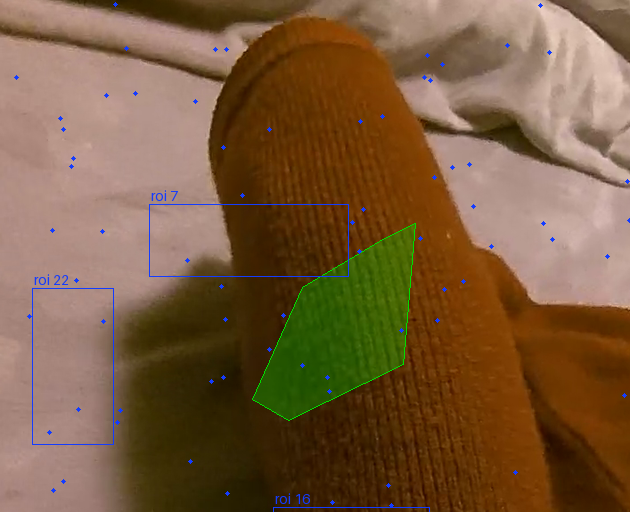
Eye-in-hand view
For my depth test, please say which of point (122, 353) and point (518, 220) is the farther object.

Point (518, 220).

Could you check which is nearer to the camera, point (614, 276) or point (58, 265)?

Point (58, 265).

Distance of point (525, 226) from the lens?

0.449 meters.

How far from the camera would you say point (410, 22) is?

0.443 meters.

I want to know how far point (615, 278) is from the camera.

0.455 meters.

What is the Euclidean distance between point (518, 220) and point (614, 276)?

0.087 meters.

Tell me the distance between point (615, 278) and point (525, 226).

0.081 meters.

